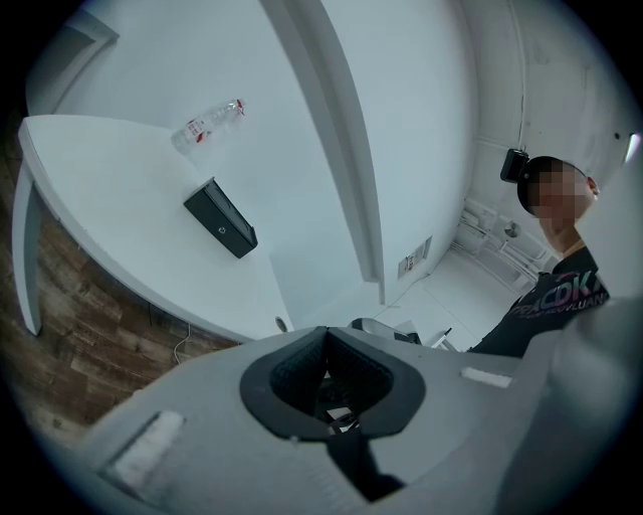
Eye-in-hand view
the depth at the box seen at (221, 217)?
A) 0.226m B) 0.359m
B) 0.359m
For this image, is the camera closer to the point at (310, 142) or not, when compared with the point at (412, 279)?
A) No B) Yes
B) Yes
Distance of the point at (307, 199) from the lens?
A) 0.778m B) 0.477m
A) 0.778m
